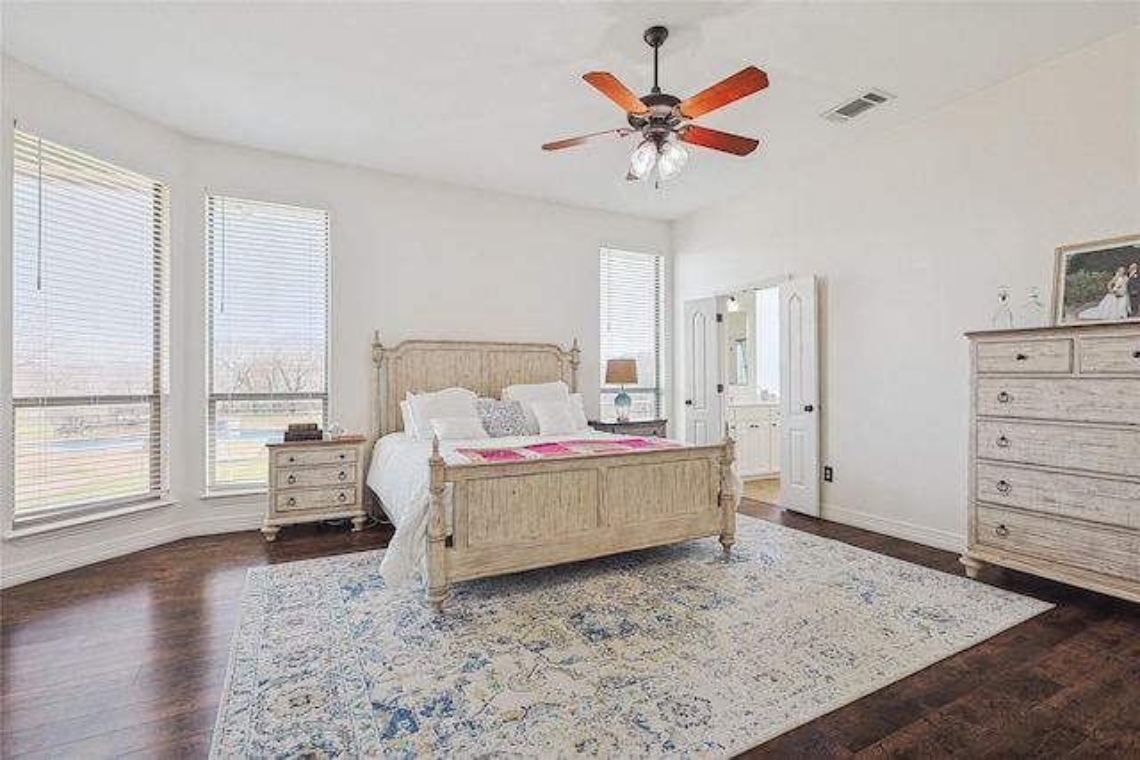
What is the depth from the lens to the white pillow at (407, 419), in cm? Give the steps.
Edges: (404, 399), (411, 435)
Real size across the view ≈ 30.9 cm
Size in pixels = √((411 − 404)² + (435 − 399)²) = 37 px
Focal length ≈ 560 px
Distance from the camera = focal length × real size ÷ size in pixels = 560 × 30.9 ÷ 37 = 467.7 cm
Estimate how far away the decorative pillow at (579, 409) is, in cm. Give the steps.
Edges: (573, 392), (583, 429)
Real size across the view ≈ 34.7 cm
Size in pixels = √((583 − 573)² + (429 − 392)²) = 38 px
Distance from the camera = focal length × real size ÷ size in pixels = 560 × 34.7 ÷ 38 = 511.4 cm
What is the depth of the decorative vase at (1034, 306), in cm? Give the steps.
Edges: (1034, 285), (1034, 327)
Real size across the view ≈ 24.6 cm
Size in pixels = 327 − 285 = 42 px
Distance from the camera = focal length × real size ÷ size in pixels = 560 × 24.6 ÷ 42 = 328.0 cm
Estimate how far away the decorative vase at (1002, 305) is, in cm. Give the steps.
Edges: (1001, 286), (1001, 329)
Real size across the view ≈ 26.3 cm
Size in pixels = 329 − 286 = 43 px
Distance from the camera = focal length × real size ÷ size in pixels = 560 × 26.3 ÷ 43 = 342.5 cm
